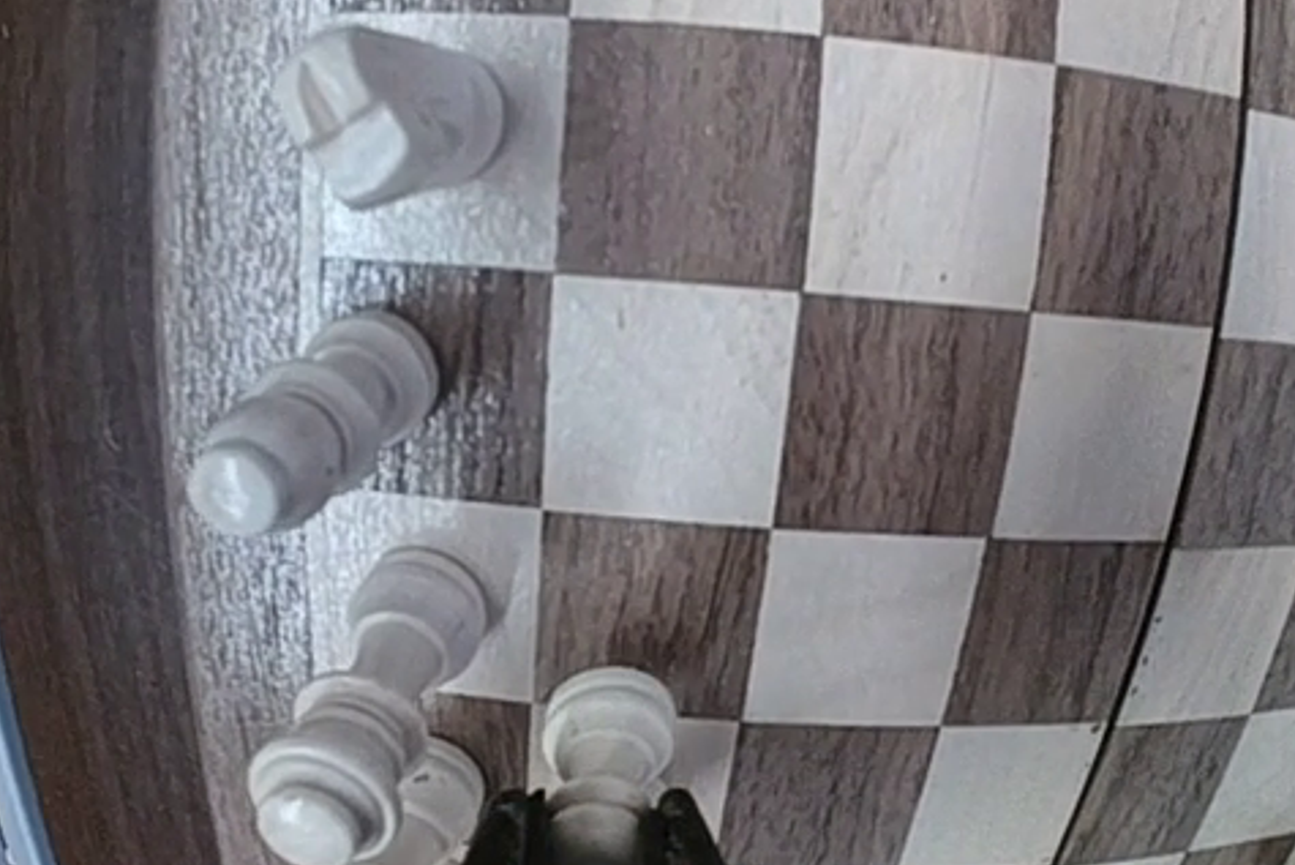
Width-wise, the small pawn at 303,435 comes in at 1.4 centimetres.
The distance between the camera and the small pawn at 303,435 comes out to 8.1 centimetres.
